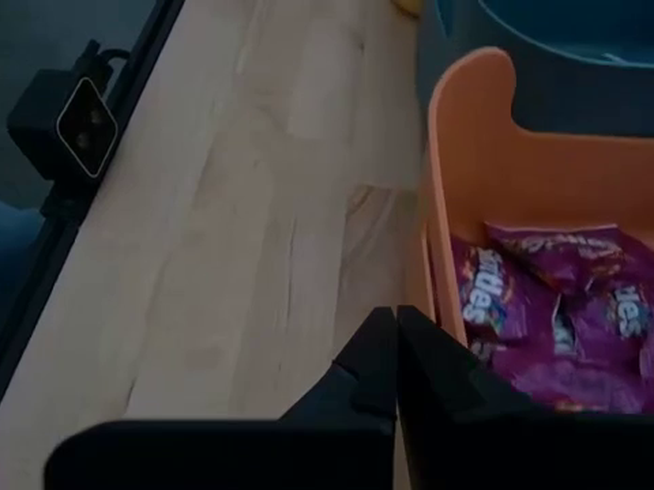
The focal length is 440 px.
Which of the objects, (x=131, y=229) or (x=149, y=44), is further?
(x=149, y=44)

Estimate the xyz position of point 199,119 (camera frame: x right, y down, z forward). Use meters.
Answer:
(-0.086, -0.085, 0.301)

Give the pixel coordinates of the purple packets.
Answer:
(596,306)

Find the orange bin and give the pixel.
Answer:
[446, 151]

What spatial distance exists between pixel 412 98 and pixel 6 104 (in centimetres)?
147.5

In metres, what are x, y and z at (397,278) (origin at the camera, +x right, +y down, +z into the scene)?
(0.040, 0.019, 0.251)

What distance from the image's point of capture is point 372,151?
11.70 inches

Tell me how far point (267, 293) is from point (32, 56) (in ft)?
5.435

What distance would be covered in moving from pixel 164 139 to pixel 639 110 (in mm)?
264

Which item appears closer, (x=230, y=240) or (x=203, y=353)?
(x=203, y=353)

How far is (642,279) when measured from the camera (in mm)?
235

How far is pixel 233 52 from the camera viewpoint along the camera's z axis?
1.107 ft

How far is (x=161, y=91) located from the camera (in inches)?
12.29

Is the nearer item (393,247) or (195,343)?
(195,343)

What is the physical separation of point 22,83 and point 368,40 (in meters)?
1.461

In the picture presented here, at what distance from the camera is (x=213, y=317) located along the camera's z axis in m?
0.233

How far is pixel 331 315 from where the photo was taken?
0.237 m

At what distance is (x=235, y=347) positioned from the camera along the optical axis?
0.226 metres

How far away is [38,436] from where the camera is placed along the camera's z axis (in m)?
0.200
